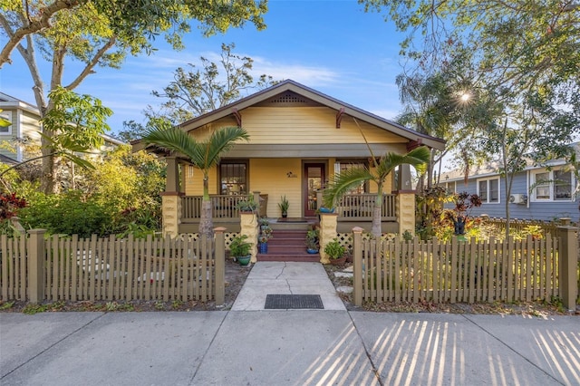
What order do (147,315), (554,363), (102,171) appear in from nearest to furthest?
1. (554,363)
2. (147,315)
3. (102,171)

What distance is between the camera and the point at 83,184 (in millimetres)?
12742

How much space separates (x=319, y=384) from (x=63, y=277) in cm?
483

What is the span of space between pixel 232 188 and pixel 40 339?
310 inches

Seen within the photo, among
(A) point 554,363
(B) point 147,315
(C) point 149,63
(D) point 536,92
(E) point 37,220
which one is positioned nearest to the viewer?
(A) point 554,363

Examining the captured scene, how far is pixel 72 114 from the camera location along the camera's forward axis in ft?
26.1

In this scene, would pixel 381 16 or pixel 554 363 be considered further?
pixel 381 16

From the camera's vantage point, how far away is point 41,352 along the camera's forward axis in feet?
10.4

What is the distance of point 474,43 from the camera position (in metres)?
8.31

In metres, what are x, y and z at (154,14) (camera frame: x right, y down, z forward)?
(-2.80, -3.70, 5.43)

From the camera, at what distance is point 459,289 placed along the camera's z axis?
456 centimetres

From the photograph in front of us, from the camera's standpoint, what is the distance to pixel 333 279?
6.00 meters

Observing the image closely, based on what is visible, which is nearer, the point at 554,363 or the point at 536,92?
the point at 554,363

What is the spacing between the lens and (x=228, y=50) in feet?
68.6

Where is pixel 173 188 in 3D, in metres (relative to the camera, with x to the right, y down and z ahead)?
(-3.72, -0.13, 8.41)

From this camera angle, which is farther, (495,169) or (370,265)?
(495,169)

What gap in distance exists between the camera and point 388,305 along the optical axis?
4.45 metres

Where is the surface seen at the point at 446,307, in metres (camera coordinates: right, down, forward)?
(2.63, 1.93, 4.43)

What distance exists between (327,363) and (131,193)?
11.0 metres

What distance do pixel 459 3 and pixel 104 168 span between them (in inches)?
576

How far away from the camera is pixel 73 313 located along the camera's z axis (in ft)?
13.9

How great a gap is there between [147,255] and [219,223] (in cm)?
399

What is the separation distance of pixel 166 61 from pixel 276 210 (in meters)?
13.2
